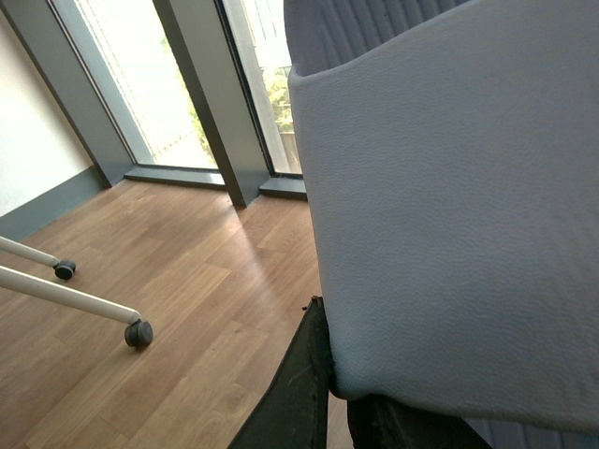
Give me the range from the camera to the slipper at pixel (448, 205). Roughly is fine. That's 3 in.
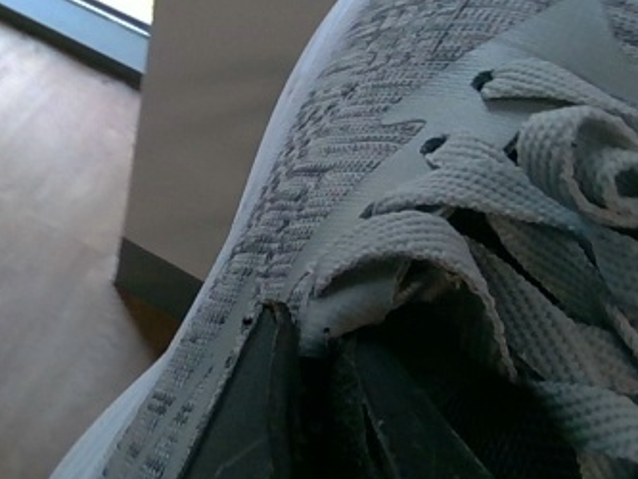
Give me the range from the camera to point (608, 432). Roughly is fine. That's 4 in.
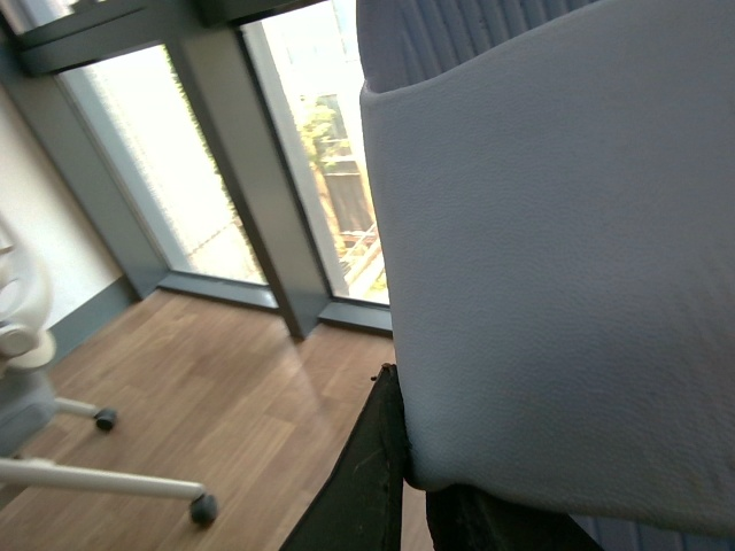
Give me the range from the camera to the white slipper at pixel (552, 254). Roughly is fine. That's 3 in.
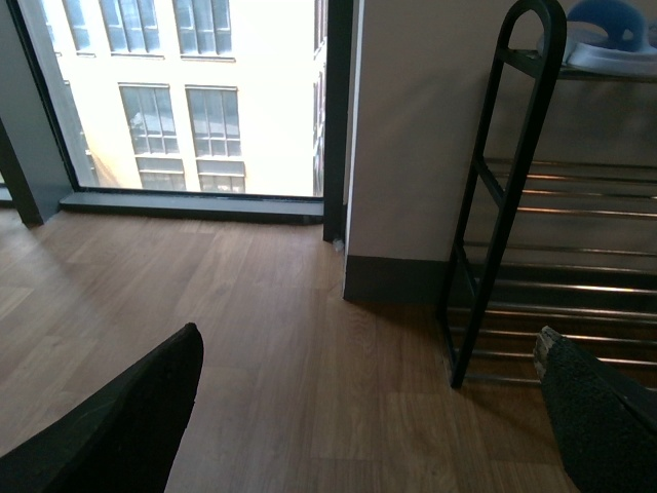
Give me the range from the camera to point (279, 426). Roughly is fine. That's 25 in.
